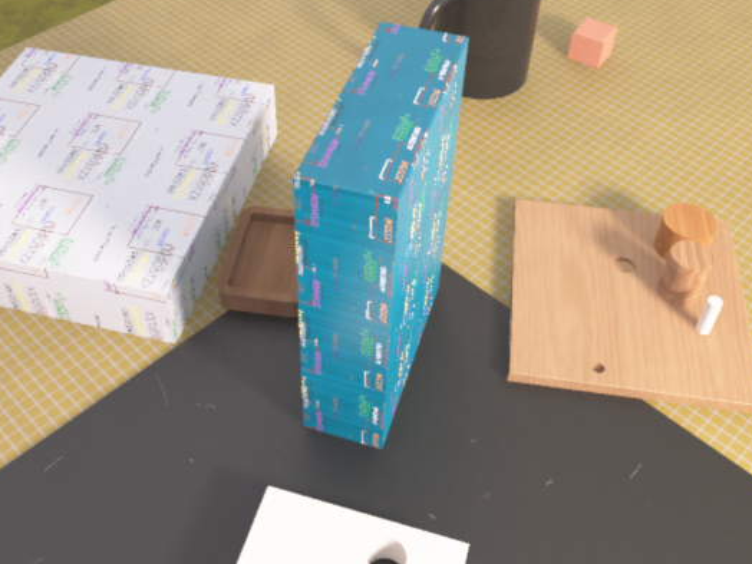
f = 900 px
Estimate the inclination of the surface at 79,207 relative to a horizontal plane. 0 degrees
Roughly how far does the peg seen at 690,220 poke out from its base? 3 cm
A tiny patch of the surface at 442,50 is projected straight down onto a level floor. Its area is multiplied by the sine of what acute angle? 90 degrees
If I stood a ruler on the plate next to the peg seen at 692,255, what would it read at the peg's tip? 3 cm
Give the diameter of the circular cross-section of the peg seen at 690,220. 3 cm
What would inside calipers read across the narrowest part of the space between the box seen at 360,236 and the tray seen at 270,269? 3 cm
